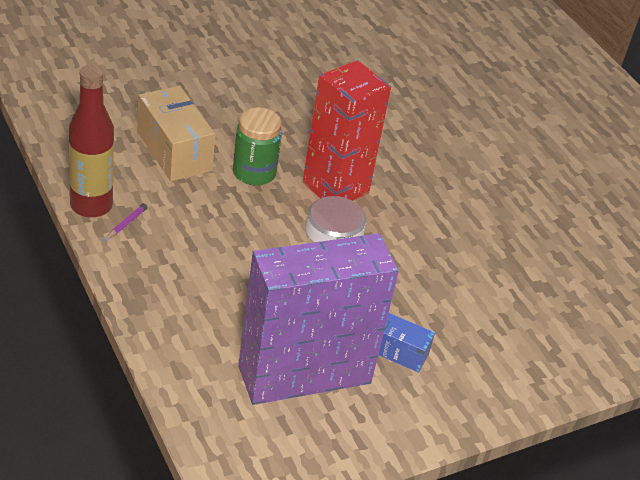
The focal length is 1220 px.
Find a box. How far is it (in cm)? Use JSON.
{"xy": [345, 131], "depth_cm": 169.6}
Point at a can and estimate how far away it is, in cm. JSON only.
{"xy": [334, 219], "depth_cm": 172.9}
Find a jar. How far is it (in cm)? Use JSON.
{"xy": [257, 146], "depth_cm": 175.3}
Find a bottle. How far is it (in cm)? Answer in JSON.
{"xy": [91, 148], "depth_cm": 163.2}
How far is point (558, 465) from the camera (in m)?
2.28
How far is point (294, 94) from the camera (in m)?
1.99
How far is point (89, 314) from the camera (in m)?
2.40
